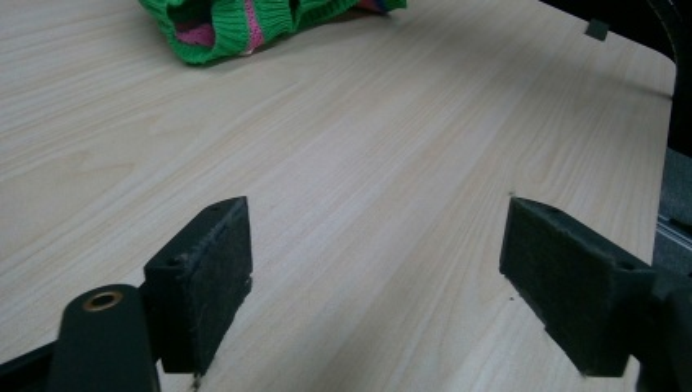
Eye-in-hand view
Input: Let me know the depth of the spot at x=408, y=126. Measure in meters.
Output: 0.226 m
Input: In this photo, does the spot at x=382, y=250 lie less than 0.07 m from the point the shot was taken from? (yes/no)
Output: no
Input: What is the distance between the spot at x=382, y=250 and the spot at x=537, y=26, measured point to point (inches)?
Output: 13.0 in
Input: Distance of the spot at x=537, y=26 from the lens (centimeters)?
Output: 36.0 cm
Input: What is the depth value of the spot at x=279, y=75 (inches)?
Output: 9.3 in
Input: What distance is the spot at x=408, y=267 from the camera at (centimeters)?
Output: 16.4 cm
